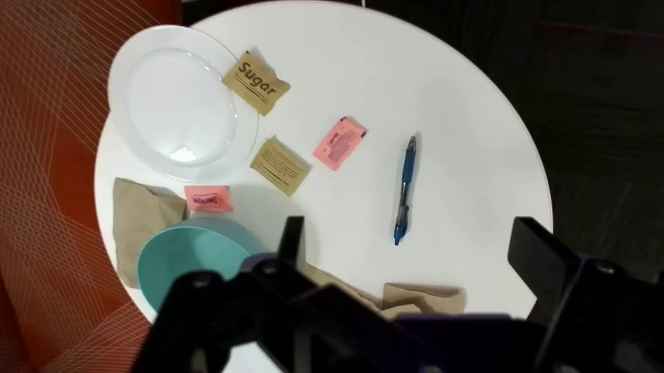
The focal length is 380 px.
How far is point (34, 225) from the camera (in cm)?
83.8
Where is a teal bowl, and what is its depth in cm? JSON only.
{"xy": [208, 244], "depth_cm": 52.1}
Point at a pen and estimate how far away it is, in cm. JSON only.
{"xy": [409, 162], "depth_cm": 42.8}
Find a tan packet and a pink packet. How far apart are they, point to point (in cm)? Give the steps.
Tan packet: pixel (252, 79), depth ≈ 41.5 cm
Pink packet: pixel (340, 143), depth ≈ 43.6 cm
Offset in the image plane ≈ 11.7 cm
Depth offset = 43.6 - 41.5 = 2.1 cm
Distance = √(offset in the image plane² + depth offset²) = √(11.7² + 2.1²) = 11.9 cm
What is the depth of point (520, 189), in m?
0.433
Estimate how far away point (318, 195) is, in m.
0.467
